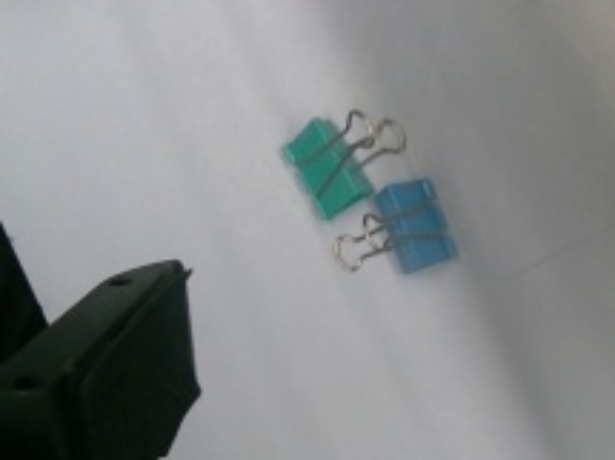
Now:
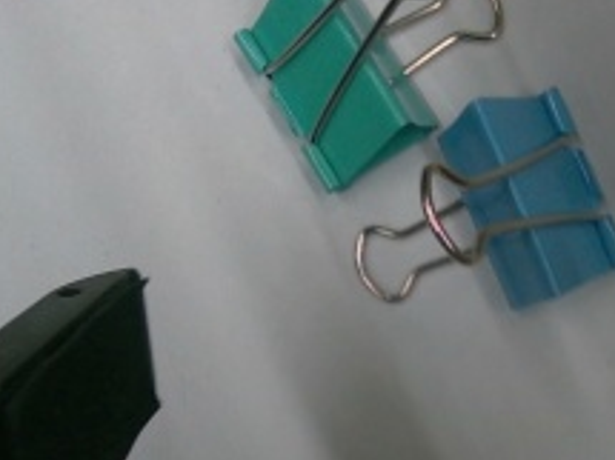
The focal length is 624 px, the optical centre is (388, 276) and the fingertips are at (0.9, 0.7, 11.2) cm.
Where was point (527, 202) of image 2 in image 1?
[408, 228]
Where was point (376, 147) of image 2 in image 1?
[345, 201]
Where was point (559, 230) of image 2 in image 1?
[423, 240]
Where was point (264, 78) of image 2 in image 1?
[295, 167]
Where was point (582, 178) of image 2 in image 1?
[435, 217]
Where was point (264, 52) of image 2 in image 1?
[296, 156]
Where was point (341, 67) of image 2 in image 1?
[332, 167]
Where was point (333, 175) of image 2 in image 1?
[325, 212]
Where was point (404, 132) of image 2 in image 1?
[357, 197]
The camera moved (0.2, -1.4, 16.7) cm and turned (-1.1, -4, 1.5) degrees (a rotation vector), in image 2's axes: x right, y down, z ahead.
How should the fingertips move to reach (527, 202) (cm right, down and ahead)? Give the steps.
Match in image 1: (408, 228)
Lens distortion: small
With the camera's turn undone = (408, 228) rotated by (1.1, 4, -1.5) degrees = (450, 215)
Parallax in x = 450 - 527 = -77 px
Pixels from centre = 450 - 388 = 62 px
Depth = (focal length * move right - pixels from centre * move ahead) / parallax = (624 * 0.2 - 62 * 16.7) / (-77) = (124.8 - 1035.4) / (-77) = -910.6 / (-77) = 11.8 cm
Right of the camera = (x - centre x) * depth / focal length = (527 - 388) * 11.8 / 624 = 2.6 cm
Down from the camera = (y - centre y) * depth / focal length = (202 - 276) * 11.8 / 624 = -1.4 cm
From the fingertips = (right, down, depth) - fingertips = (2.6, -1.4, 11.8) - (0.9, 0.7, 11.2) = (1.7, -2.1, 0.6) cm
If I closed now, would that point be between the fingertips? maybe
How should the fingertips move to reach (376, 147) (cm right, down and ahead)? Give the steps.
Match in image 1: (345, 201)
Lens distortion: small
With the camera's turn undone = (345, 201) rotated by (1.1, 4, -1.5) degrees = (386, 190)
Parallax in y = 190 - 147 = 43 px
Pixels from centre = 190 - 276 = -86 px
Depth = (focal length * move down - pixels from centre * move ahead) / parallax = (624 * (-1.4) - (-86) * 16.7) / 43 = (-873.6 - (-1436.2)) / 43 = 562.6 / 43 = 13.1 cm
Right of the camera = (x - centre x) * depth / focal length = (376 - 388) * 13.1 / 624 = -0.3 cm
Down from the camera = (y - centre y) * depth / focal length = (147 - 276) * 13.1 / 624 = -2.7 cm
From the fingertips = (right, down, depth) - fingertips = (-0.3, -2.7, 13.1) - (0.9, 0.7, 11.2) = (-1.2, -3.4, 1.9) cm
If I closed now, would that point be between the fingertips? no
